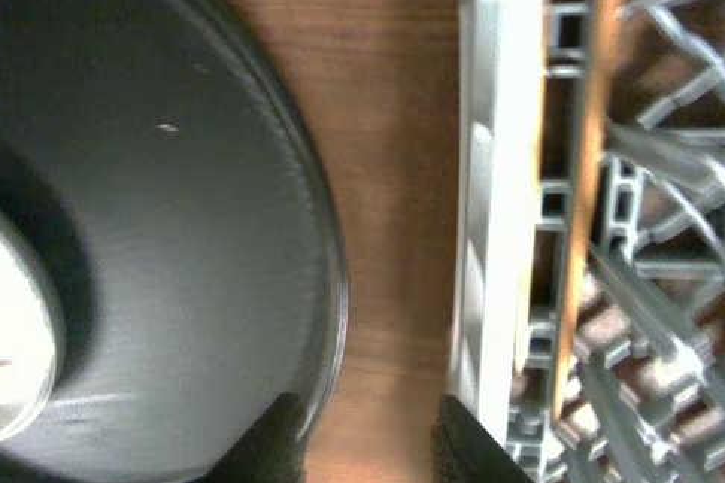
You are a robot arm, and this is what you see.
Input: how much sideways and how much vertical for the gripper to target the black tray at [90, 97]
Give it in cm.
Output: Left: 13.8 centimeters, up: 3.6 centimeters.
Input: is the large grey lattice dishwasher rack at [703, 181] left of the jaws
Output: No.
Input: Estimate depth: the large grey lattice dishwasher rack. Give it in cm.
Output: 13.2 centimeters.
Input: If the hand keeps moving straight where it points, how far until the fingertips are level with the black tray? Give it in cm.
Output: 17.4 centimeters.
Input: In the wrist cam view, is the large grey lattice dishwasher rack up or down from where the gripper points, and by how much? Give it in cm.
Output: Up: 3.1 centimeters.
